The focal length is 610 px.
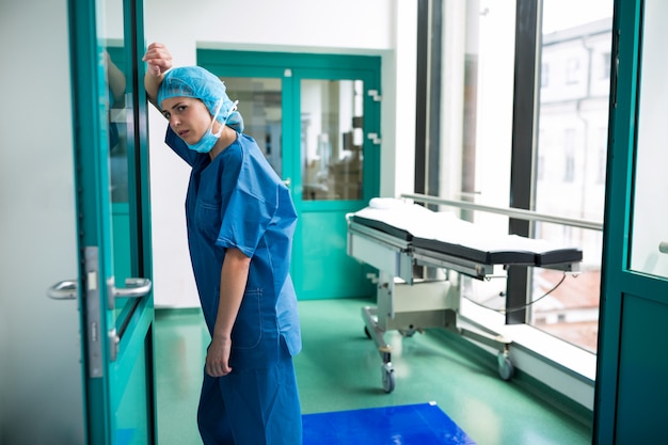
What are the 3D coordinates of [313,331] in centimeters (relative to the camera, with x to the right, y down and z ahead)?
(-15, 77, 431)

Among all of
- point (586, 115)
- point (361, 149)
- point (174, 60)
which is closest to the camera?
point (174, 60)

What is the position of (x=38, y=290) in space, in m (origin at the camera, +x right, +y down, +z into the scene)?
(-0.75, 0.17, 1.55)

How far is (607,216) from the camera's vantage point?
2043 millimetres

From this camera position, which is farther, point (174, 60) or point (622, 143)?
point (174, 60)

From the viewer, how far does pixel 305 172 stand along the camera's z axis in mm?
5152

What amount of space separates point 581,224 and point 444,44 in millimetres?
2409

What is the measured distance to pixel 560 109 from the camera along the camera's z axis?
22.2 feet

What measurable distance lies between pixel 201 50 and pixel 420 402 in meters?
3.21

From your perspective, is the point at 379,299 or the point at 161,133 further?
the point at 161,133

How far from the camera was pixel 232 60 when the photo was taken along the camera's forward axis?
4.83 metres

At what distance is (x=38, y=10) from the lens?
1426mm

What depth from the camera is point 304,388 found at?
324cm

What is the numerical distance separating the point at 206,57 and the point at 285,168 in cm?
108

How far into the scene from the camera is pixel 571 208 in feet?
26.5

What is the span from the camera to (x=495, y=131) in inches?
166

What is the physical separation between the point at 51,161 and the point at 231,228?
1.51ft

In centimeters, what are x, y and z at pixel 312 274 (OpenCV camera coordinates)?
(-19, 45, 524)

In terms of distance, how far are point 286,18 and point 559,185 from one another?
4.98 m

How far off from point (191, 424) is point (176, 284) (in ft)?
6.25

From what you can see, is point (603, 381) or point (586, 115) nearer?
point (603, 381)

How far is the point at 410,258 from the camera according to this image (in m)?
2.85

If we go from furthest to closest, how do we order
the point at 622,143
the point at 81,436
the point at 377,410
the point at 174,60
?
the point at 174,60, the point at 377,410, the point at 622,143, the point at 81,436
